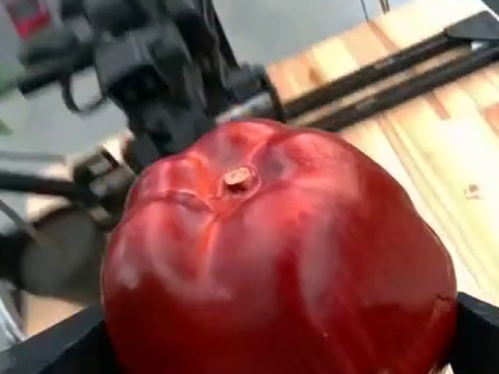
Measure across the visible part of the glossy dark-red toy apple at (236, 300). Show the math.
Actual span ≈ 6.9 cm
Endpoints: (103, 300), (456, 300)
Span in the image = 456 − 103 = 353 px
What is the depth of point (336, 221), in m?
0.08
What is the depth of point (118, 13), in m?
0.34
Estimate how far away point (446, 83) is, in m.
0.58
